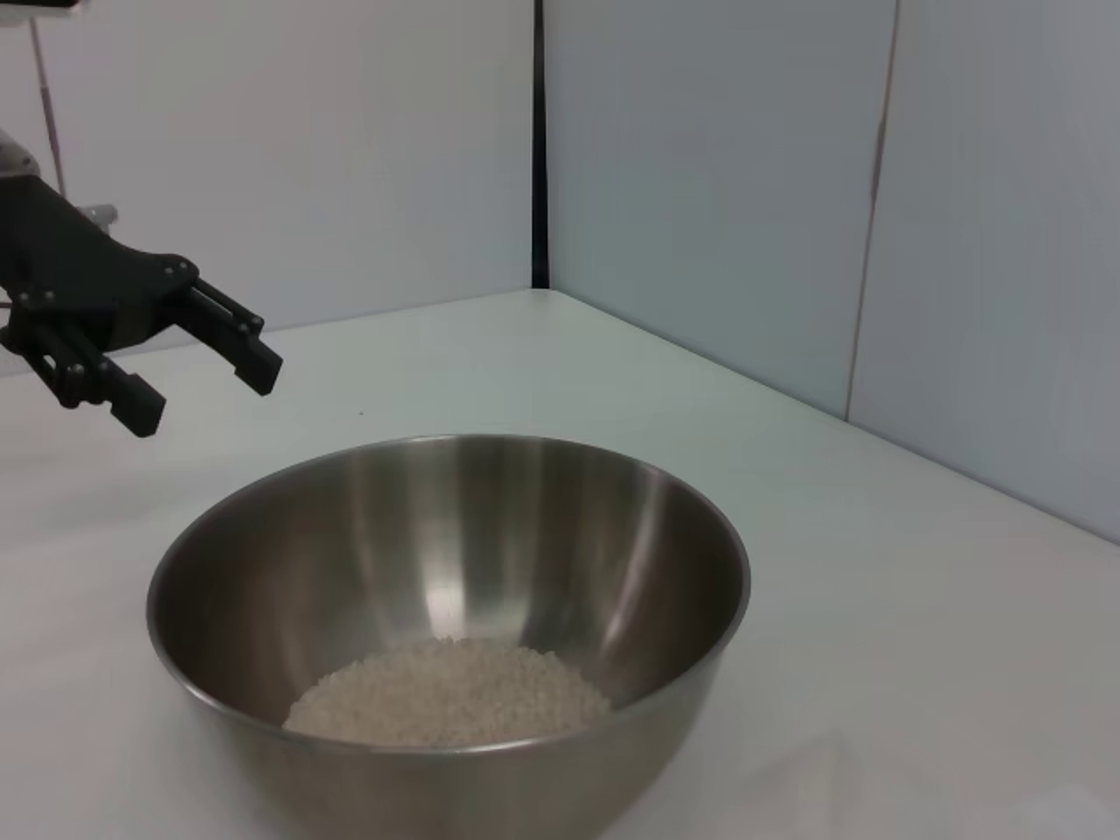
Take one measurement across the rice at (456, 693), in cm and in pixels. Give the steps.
True span ~ 12.5 cm
Edges: (298, 701), (594, 687)
Span in pixels = sqrt((594 - 298)**2 + (701 - 687)**2) = 296 px
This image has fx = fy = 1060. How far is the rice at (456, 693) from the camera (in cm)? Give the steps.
Depth = focal length * true span / span in pixels = 1060 * 12.5 / 296 = 44.8 cm
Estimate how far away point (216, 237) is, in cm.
84.8
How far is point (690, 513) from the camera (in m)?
0.45
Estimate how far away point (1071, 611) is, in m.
0.54
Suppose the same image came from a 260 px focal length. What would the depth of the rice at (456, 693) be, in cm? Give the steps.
Depth = focal length * true span / span in pixels = 260 * 12.5 / 296 = 11.0 cm
